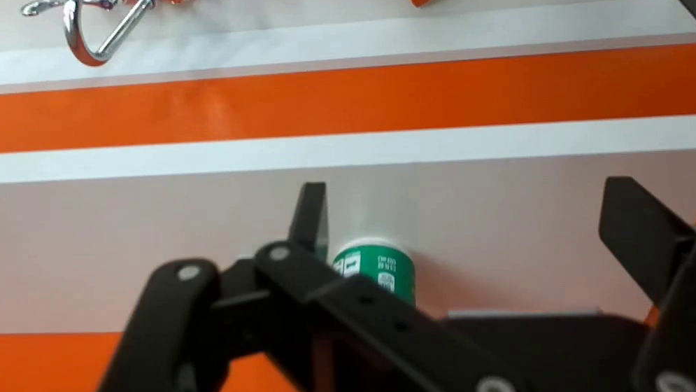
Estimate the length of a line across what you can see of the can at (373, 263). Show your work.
Actual span ≈ 5.1 cm
Endpoints: (343, 250), (415, 281)
Span in pixels = √((415 - 343)² + (281 - 250)²) = 78 px
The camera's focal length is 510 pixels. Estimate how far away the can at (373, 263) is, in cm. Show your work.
Distance from the camera = focal length · actual span / span in pixels = 510 · 5.1 / 78 = 33.3 cm
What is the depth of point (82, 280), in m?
0.39
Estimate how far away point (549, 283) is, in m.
0.36
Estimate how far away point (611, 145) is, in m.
0.28
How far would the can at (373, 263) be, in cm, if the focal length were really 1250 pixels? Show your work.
Distance from the camera = focal length · actual span / span in pixels = 1250 · 5.1 / 78 = 81.7 cm
